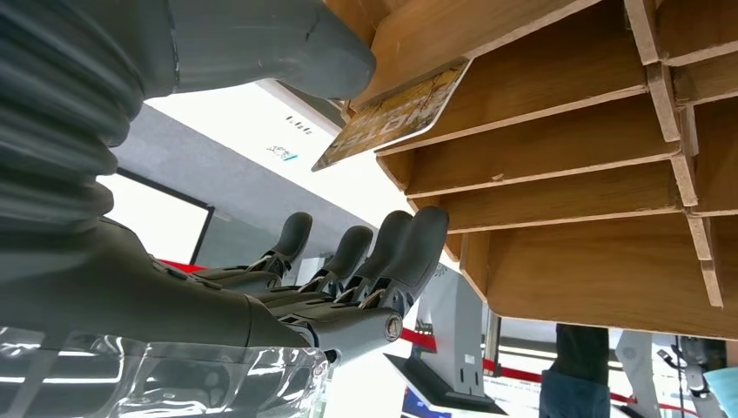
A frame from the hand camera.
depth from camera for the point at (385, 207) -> Roughly 46.5cm from the viewpoint.
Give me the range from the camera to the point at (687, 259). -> The point at (687, 259) sits about 15.2cm away.
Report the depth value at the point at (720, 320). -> I'd estimate 13.8cm.
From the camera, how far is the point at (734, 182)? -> Close to 11.2cm.
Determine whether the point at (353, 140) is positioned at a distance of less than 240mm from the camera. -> Yes
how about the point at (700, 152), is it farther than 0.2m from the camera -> No
